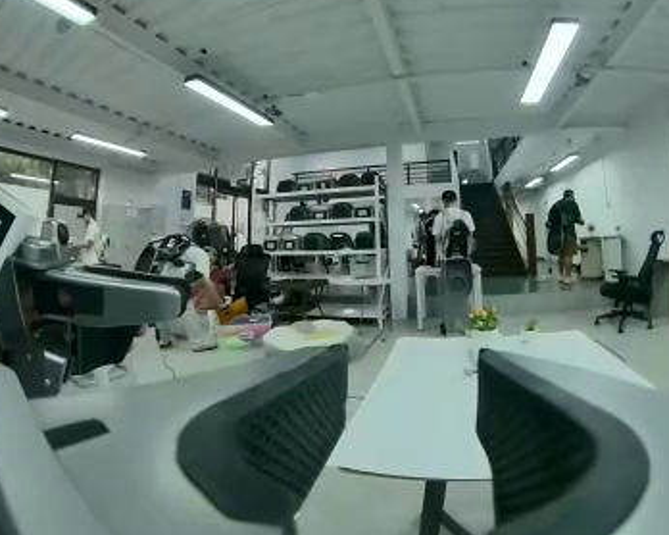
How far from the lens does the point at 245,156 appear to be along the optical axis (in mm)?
5057

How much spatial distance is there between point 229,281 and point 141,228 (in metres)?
3.10

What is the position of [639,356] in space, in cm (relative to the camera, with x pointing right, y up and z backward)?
(243.9, -90.0, -161.4)

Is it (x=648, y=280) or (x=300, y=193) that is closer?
(x=648, y=280)

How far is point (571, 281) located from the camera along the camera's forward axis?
12.205 feet

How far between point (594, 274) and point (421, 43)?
4.49m

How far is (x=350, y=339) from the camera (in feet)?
9.55

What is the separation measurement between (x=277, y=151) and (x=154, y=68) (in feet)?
8.13

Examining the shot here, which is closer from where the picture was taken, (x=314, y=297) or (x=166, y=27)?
(x=166, y=27)

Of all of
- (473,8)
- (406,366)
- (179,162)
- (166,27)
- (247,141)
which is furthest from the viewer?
(179,162)

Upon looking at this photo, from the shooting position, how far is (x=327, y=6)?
1666 millimetres

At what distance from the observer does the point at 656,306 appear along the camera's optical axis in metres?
2.12

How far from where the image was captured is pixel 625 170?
107.22 inches

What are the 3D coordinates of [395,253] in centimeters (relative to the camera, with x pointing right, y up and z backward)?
(85.5, 19.5, -411.9)

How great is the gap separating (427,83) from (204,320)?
3525 millimetres

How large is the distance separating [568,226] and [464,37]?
3.35 metres

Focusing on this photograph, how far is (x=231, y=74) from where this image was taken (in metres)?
2.67

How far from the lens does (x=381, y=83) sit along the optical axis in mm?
2758

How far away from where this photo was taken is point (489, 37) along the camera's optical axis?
1740 mm

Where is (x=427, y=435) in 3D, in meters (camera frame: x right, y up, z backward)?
(0.168, -0.341, -0.536)

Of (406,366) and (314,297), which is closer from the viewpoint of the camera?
(406,366)

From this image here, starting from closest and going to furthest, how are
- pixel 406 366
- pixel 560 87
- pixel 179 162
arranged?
1. pixel 406 366
2. pixel 560 87
3. pixel 179 162

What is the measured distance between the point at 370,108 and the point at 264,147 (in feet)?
7.25
